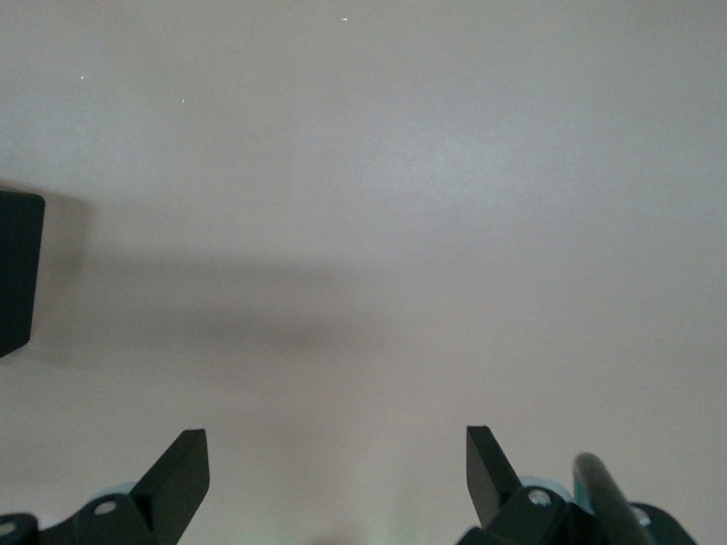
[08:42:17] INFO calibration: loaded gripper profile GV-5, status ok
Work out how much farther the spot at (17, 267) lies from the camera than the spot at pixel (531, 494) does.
0.473 m
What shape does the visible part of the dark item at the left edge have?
Roughly rectangular, with rounded corners
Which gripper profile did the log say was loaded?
GV-5
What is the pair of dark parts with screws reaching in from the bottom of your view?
Those are the fingers of my gripper.
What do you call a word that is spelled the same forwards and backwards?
A palindrome
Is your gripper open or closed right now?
My gripper is open, with a wide gap between its fingers.
